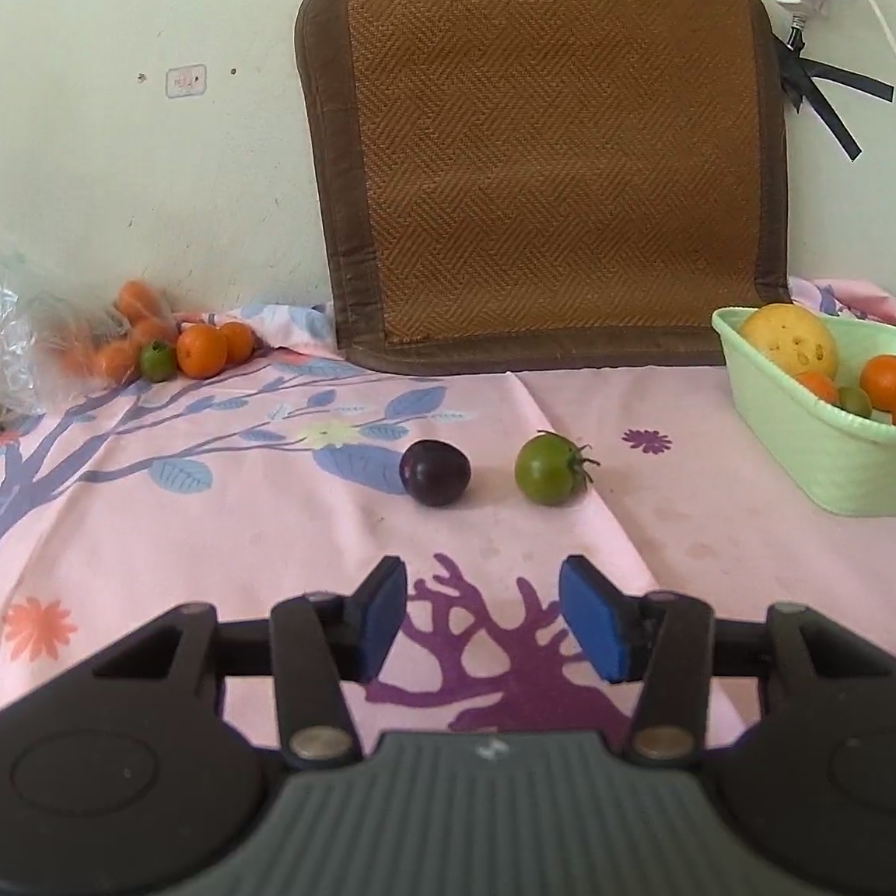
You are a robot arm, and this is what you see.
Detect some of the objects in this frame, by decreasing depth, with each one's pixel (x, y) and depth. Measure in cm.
1. black strap: [798, 73]; 38.5 cm
2. orange fruit: [239, 338]; 38.3 cm
3. orange fruit: [135, 300]; 37.1 cm
4. orange fruit: [147, 330]; 36.9 cm
5. orange fruit: [201, 348]; 35.2 cm
6. green lime: [157, 360]; 34.5 cm
7. orange fruit: [116, 362]; 33.6 cm
8. yellow round fruit: [790, 336]; 28.2 cm
9. green lime: [855, 400]; 27.6 cm
10. orange fruit: [817, 383]; 25.6 cm
11. dark purple round fruit: [433, 473]; 22.3 cm
12. green tomato: [550, 470]; 22.2 cm

